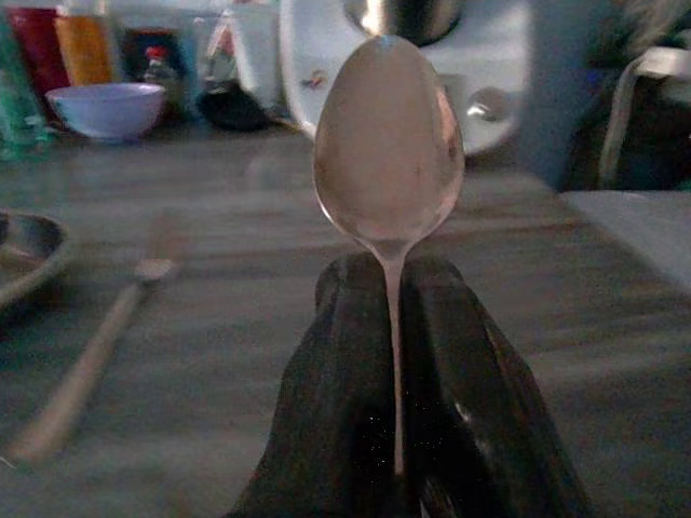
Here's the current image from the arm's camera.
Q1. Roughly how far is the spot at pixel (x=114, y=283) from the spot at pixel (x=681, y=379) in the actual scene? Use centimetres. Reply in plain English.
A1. The distance of the spot at pixel (x=114, y=283) from the spot at pixel (x=681, y=379) is about 30.1 cm.

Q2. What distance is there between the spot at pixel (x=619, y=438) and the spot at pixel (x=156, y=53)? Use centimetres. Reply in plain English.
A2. The direct distance between the spot at pixel (x=619, y=438) and the spot at pixel (x=156, y=53) works out to 71.8 cm.

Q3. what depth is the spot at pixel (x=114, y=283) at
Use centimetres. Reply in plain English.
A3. Along the camera's viewing axis, the spot at pixel (x=114, y=283) is 26.6 cm out.

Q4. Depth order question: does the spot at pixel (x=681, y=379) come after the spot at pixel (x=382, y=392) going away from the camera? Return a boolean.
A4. true

